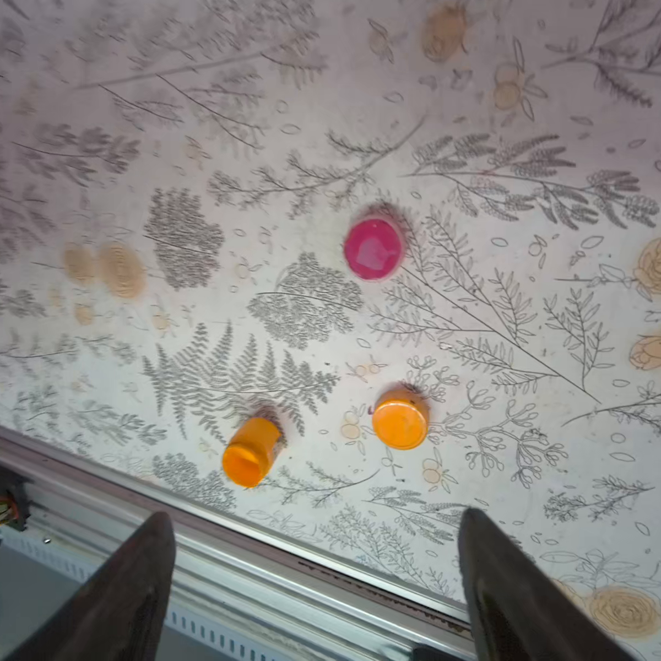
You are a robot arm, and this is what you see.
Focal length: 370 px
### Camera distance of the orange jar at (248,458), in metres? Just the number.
0.242

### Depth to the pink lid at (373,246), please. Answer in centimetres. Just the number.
19.8

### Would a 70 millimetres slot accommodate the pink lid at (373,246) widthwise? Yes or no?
Yes.

